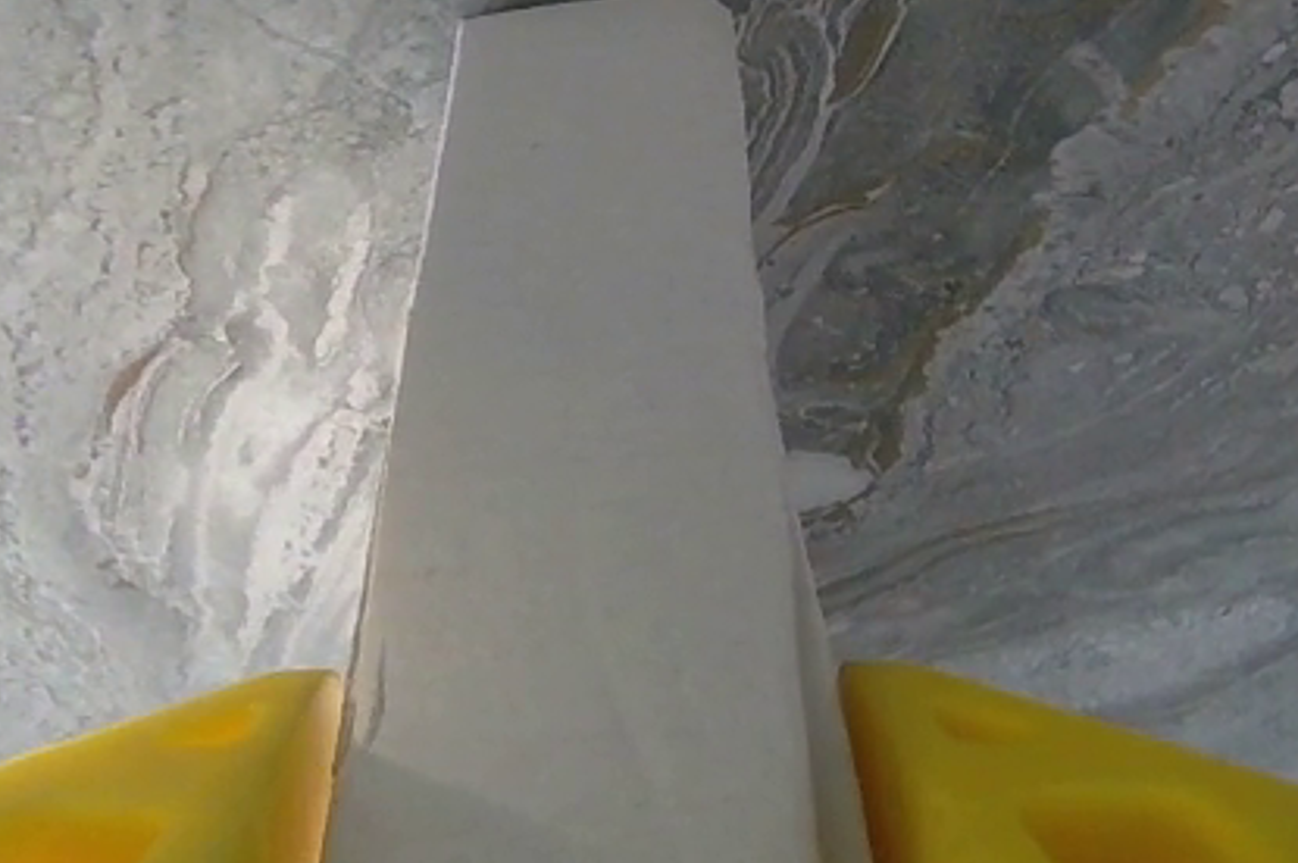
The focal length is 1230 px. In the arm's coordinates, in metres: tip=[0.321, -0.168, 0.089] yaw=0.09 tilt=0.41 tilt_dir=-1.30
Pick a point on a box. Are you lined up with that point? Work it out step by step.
Box: pixel (598, 551)
Going straight down, the gripper lands at: (530, 80)
Gap right in the image ≈ 0.002 m
Gap up in the image ≈ 0.018 m, ignoring height (the point only appears below the landing spot because of the viewpoint)
Image right, in the arm's axes = (cos(yaw), sin(yaw)) = (cos(0.09), sin(0.09)) = (0.996, 0.090)
Image up, in the arm's axes = (-sin(yaw), cos(yaw)) = (-0.090, 0.996)
Move = gap right × image right + gap up × image up = 0.002 × (0.996, 0.090) + 0.018 × (-0.090, 0.996) = (0.000, 0.018) m
New position = tip + move = (0.321, -0.168) + (0.000, 0.018) = (0.321, -0.150) m
Distance to move = √(0.000² + 0.018²) = 0.018 m
Lined up (within 0.02 m)? 0.018 < 0.02, so yes
